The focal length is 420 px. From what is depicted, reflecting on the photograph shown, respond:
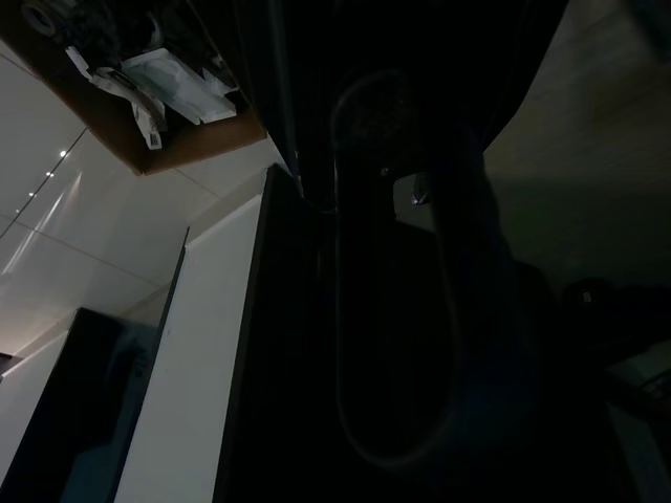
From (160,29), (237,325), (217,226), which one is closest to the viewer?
(160,29)

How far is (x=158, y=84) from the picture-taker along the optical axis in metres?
0.683

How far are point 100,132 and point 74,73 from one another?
93 mm

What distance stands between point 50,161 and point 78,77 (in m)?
0.358

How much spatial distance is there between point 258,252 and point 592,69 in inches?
29.87

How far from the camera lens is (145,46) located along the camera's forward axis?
24.63 inches

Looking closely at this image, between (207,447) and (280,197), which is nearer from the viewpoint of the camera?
(207,447)

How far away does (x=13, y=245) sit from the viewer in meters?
1.145

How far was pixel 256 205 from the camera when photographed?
0.936m

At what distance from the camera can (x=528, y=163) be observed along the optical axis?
96.9cm

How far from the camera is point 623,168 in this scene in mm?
976

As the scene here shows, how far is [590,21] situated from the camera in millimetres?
761

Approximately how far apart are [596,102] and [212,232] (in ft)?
2.943

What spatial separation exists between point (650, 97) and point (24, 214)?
4.853ft

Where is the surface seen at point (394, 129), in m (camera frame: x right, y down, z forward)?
(0.010, -0.021, 0.070)

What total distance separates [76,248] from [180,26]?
0.827m

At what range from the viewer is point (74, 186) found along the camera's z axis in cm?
98.6

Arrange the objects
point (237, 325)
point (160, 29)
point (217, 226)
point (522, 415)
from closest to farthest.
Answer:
point (522, 415) < point (160, 29) < point (237, 325) < point (217, 226)

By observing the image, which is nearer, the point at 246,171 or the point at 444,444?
the point at 444,444

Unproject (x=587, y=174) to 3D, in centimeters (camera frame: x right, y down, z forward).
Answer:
(60.1, -19.1, 99.1)

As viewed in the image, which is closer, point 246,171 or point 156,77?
point 156,77

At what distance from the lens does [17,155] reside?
91.4 centimetres

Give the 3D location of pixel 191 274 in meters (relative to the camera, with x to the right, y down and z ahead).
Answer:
(-0.345, 0.046, 0.985)
